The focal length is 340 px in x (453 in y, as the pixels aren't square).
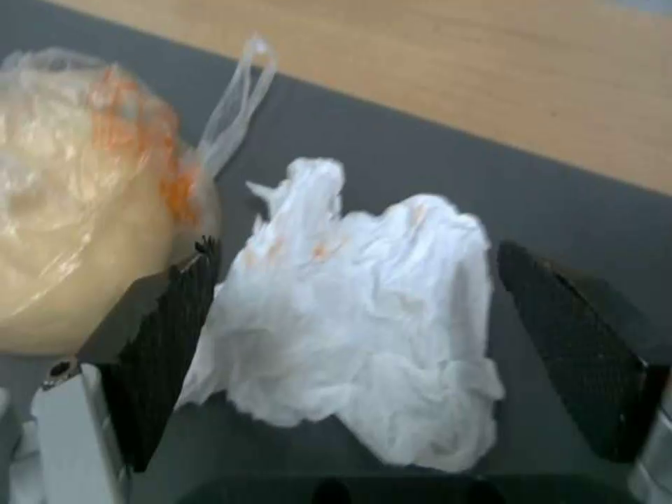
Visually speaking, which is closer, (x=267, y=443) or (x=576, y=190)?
(x=267, y=443)

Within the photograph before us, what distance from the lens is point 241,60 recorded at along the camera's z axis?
19.5cm

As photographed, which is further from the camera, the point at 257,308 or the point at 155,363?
the point at 257,308

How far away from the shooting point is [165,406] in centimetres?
8.4

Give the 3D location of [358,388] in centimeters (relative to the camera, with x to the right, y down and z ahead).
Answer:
(0.7, 3.2, 10.8)

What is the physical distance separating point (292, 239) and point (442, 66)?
173 millimetres

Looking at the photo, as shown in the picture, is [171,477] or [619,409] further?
[171,477]

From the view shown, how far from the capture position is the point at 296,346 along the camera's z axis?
10.9cm

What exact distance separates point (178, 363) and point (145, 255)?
42 millimetres

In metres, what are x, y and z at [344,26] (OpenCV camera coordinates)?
(0.006, -0.127, 0.250)

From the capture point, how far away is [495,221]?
163mm

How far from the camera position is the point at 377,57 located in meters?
0.231

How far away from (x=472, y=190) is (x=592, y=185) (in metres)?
0.072

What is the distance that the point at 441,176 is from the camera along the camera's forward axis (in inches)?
6.85

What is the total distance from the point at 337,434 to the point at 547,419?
0.075 m

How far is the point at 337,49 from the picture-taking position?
23.1 centimetres

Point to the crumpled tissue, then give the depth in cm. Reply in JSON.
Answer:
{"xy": [356, 314], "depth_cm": 11.3}

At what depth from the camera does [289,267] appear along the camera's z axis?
114 millimetres
